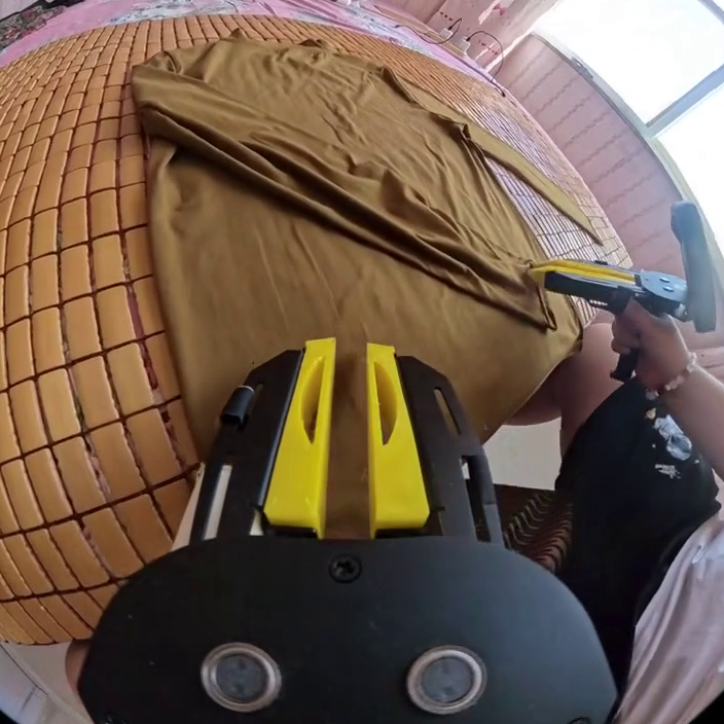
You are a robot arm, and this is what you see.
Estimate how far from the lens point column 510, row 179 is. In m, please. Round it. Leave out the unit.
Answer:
0.37
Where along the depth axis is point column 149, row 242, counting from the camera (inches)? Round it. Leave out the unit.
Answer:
5
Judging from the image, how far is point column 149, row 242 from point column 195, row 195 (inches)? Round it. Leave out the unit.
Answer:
2
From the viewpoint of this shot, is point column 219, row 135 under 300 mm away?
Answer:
yes
